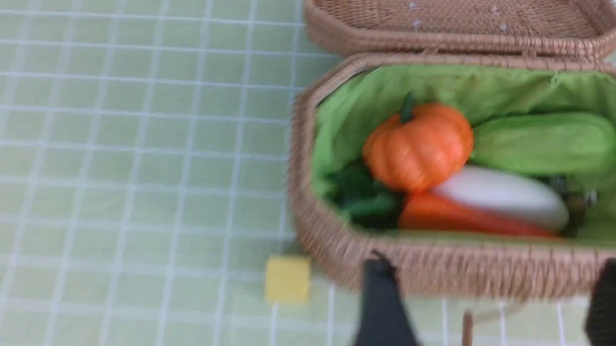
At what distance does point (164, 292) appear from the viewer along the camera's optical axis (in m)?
0.437

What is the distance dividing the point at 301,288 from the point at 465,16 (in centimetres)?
27.9

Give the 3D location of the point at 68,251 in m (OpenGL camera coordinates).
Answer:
(-0.217, -0.071, -0.453)

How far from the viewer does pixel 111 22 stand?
540mm

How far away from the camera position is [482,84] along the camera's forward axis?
1.229ft

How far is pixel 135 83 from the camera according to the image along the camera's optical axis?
0.511 m

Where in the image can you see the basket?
(440, 269)

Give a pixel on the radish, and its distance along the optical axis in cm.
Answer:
(500,194), 38.0 cm

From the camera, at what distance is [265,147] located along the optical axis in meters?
0.477

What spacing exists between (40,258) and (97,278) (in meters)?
0.058

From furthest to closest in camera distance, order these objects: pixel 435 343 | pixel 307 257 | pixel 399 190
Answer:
pixel 307 257, pixel 399 190, pixel 435 343

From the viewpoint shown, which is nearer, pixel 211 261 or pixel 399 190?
pixel 399 190

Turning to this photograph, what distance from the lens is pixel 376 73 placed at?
362 millimetres

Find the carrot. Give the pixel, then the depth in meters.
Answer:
[456, 216], 0.368 meters

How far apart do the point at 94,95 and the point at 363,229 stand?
313mm

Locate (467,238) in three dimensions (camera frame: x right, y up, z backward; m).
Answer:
(0.101, -0.041, -0.319)

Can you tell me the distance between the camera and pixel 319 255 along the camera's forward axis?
345 millimetres

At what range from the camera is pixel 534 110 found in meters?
0.398

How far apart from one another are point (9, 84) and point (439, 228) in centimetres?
45.0

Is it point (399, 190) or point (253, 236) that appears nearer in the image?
point (399, 190)
